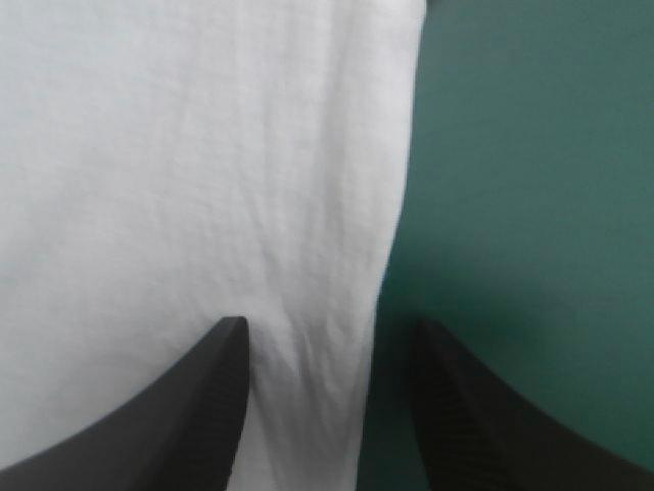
Query: Less than 0.063 m from the camera: is that where the point at (151, 142) is? True or false?
Result: False.
Query: Let me know the depth of the T-shirt seen at (184, 154). Use a full sentence.
Result: The depth of the T-shirt seen at (184, 154) is 0.112 m.
Query: Distance, the point at (414, 192) to the point at (100, 337)? Use a full sentence.
Result: The segment joining the point at (414, 192) and the point at (100, 337) has a length of 0.080 m.
Query: How far away does the point at (100, 337) sit from the point where this was shot? Use a full sentence.
Result: The depth of the point at (100, 337) is 0.119 m.
Query: the depth at the point at (364, 282)? Use a full sentence.
Result: The depth at the point at (364, 282) is 0.117 m.
Query: In three-dimensional space, how far apart are the point at (151, 142) and the T-shirt seen at (184, 154)? Use a full sentence.
Result: A straight line from the point at (151, 142) to the T-shirt seen at (184, 154) would be 0.008 m long.
Query: Distance of the point at (626, 412) from the lens? Use a full sentence.
Result: The estimated depth of the point at (626, 412) from the camera is 0.123 m.
Query: Now find how far the point at (624, 238) is from the point at (164, 272). Use a full sentence.
Result: The point at (164, 272) and the point at (624, 238) are 0.107 m apart.
